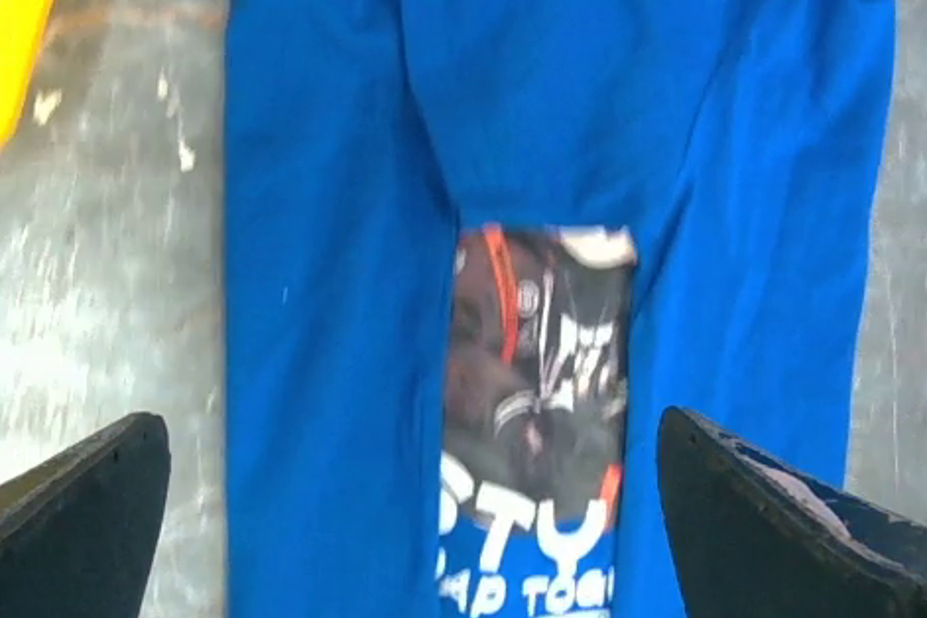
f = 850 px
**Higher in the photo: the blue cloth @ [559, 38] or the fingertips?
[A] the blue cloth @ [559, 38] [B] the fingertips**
A

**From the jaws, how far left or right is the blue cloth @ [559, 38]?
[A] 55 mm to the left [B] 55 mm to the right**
B

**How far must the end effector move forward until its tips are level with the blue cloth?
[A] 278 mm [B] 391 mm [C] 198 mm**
C

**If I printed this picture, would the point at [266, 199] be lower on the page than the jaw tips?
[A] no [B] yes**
A

